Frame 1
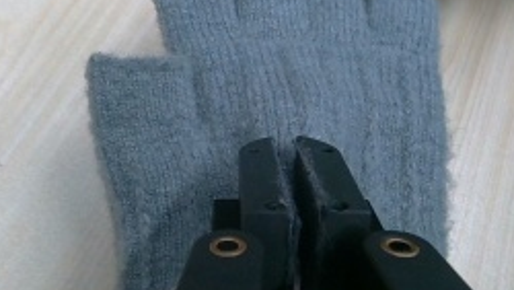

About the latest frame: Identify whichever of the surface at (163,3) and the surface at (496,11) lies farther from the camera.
the surface at (496,11)
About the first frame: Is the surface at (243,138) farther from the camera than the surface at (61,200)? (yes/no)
no
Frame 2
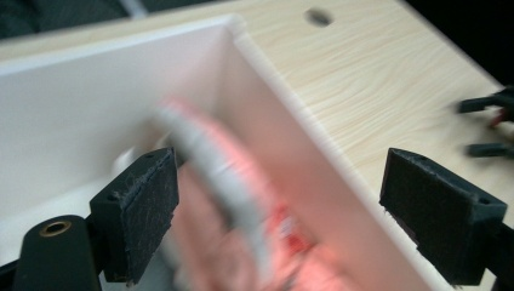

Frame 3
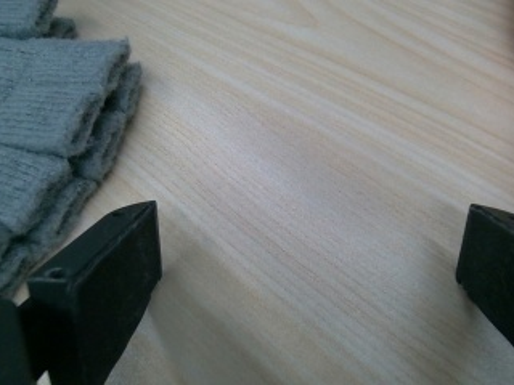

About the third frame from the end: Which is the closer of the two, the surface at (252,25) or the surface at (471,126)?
the surface at (252,25)
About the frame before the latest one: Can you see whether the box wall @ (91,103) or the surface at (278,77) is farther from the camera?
the surface at (278,77)
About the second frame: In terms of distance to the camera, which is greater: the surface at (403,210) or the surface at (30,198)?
the surface at (30,198)
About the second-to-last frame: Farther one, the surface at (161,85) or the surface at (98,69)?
the surface at (161,85)
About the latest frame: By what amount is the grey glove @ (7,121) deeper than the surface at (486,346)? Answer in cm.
2.4 centimetres
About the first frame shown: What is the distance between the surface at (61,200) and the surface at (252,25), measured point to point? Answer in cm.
8.5 centimetres
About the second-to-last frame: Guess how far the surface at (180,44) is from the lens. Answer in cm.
17.9 centimetres
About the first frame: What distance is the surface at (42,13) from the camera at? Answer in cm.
17.7 centimetres
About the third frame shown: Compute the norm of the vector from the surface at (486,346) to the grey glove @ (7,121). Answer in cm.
15.4 centimetres
